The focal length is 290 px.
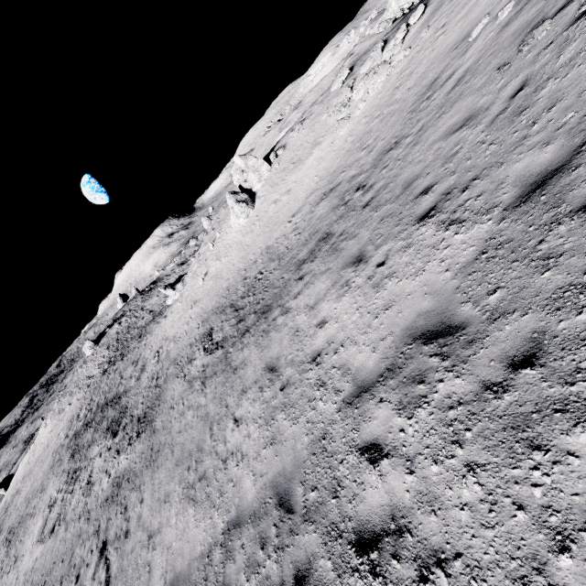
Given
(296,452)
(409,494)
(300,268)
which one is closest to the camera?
(409,494)

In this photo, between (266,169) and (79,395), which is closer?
(266,169)

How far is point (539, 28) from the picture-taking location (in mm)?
6160

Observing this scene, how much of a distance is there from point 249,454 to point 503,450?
20.7 ft

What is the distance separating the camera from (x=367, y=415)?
15.7 ft

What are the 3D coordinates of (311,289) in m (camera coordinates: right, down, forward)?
(0.65, -0.11, 10.13)

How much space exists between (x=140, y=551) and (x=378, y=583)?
996 cm

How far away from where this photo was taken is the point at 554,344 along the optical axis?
284 centimetres

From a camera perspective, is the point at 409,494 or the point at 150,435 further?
the point at 150,435

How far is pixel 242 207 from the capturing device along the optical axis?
82.2 feet

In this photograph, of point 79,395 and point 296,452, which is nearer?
point 296,452

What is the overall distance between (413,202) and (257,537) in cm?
792

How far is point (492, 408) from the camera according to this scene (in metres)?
3.06

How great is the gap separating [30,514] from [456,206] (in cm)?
3881

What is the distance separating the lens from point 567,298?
2.97 meters

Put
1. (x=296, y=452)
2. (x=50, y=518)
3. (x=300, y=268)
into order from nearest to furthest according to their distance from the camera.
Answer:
(x=296, y=452), (x=300, y=268), (x=50, y=518)

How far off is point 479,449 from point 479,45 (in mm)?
11670

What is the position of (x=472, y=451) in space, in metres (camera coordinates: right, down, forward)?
(1.85, 1.64, 3.03)

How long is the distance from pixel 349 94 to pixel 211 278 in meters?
17.6

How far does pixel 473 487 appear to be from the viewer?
9.36 ft

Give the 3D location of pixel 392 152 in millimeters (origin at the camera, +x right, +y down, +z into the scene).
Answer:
(3682, -5209, 10859)

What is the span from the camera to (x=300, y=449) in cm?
601

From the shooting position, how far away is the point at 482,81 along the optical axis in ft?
24.4
